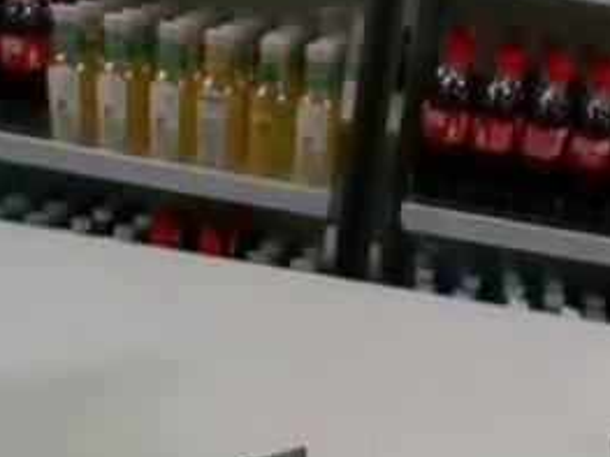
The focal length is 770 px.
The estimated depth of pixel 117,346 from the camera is 50.3 cm.
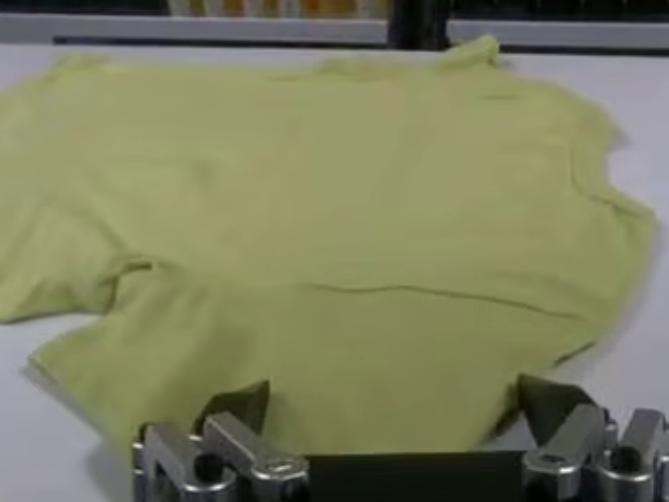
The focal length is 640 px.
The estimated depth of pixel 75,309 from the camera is 29.6 cm.
